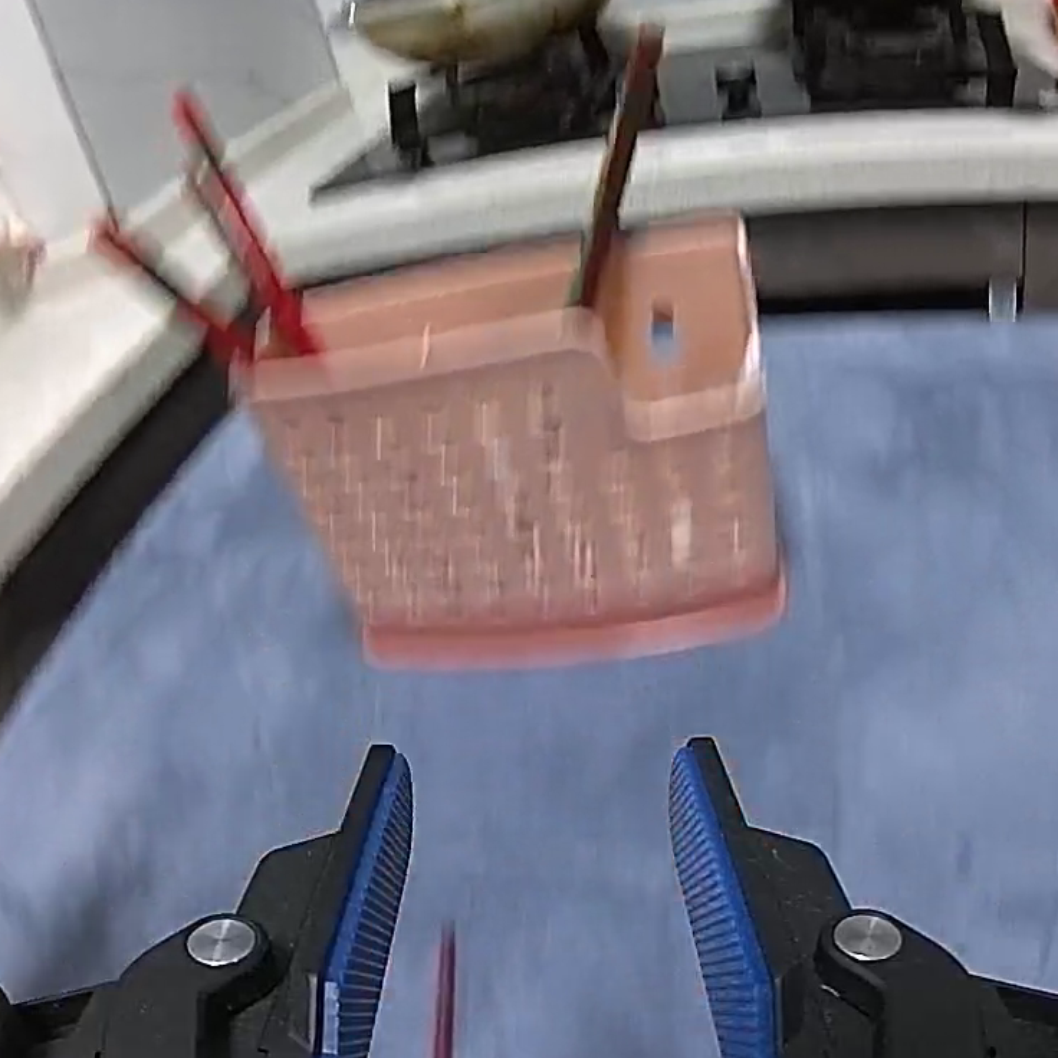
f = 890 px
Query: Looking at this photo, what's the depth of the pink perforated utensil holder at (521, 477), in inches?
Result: The pink perforated utensil holder at (521, 477) sits about 12.3 inches away.
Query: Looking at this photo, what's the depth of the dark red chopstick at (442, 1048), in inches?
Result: The dark red chopstick at (442, 1048) sits about 9.9 inches away.
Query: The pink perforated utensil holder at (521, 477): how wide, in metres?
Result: About 0.174 metres across.
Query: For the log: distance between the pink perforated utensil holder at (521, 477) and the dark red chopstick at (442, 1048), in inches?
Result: My estimate is 7.7 inches.
